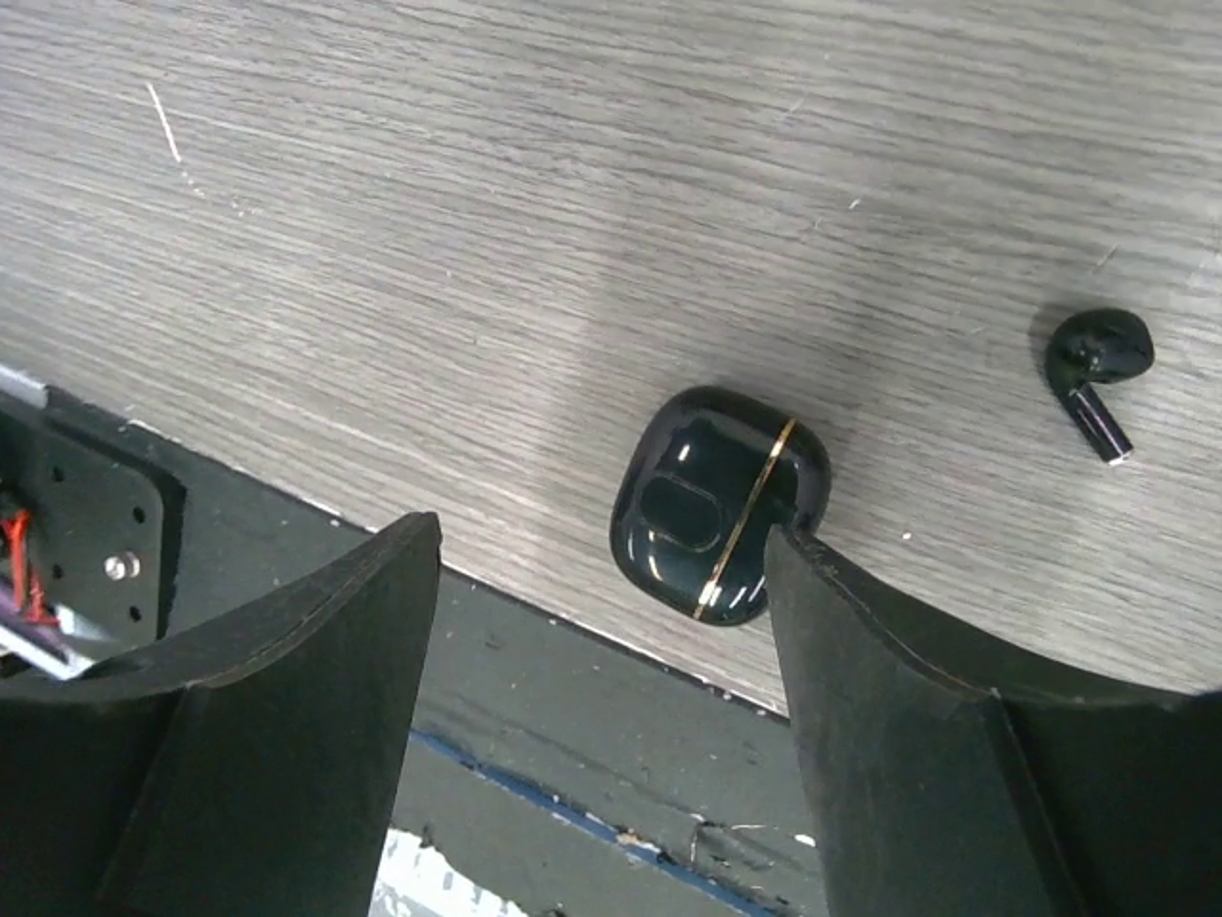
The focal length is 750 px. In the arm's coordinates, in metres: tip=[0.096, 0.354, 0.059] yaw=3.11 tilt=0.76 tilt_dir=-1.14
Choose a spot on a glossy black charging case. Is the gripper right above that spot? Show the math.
Glossy black charging case: pixel (722, 469)
Going straight down, the gripper lands at: (640, 517)
Error right in the image: about 0.019 m
Error up in the image: about 0.013 m
Image right, in the arm's axes = (cos(yaw), sin(yaw)) = (cos(3.11), sin(3.11)) = (-1.000, 0.032)
Image up, in the arm's axes = (-sin(yaw), cos(yaw)) = (-0.032, -1.000)
Move = error right * image right + error up * image up = 0.019 * (-1.000, 0.032) + 0.013 * (-0.032, -1.000) = (-0.019, -0.012) m
New position = tip + move = (0.096, 0.354) + (-0.019, -0.012) = (0.077, 0.342) m
Distance to move = sqrt((-0.019)^2 + (-0.012)^2) = 0.022 m
Lined up (within 0.02 m)? 0.022 >= 0.02, so no
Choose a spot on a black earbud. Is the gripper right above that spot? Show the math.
Black earbud: pixel (1100, 344)
Going straight down, the gripper lands at: (640, 517)
Error right in the image: about 0.088 m
Error up in the image: about 0.041 m
Image right, in the arm's axes = (cos(yaw), sin(yaw)) = (cos(3.11), sin(3.11)) = (-1.000, 0.032)
Image up, in the arm's axes = (-sin(yaw), cos(yaw)) = (-0.032, -1.000)
Move = error right * image right + error up * image up = 0.088 * (-1.000, 0.032) + 0.041 * (-0.032, -1.000) = (-0.089, -0.038) m
New position = tip + move = (0.096, 0.354) + (-0.089, -0.038) = (0.007, 0.316) m
Distance to move = sqrt((-0.089)^2 + (-0.038)^2) = 0.097 m
Lined up (within 0.02 m)? 0.097 >= 0.02, so no
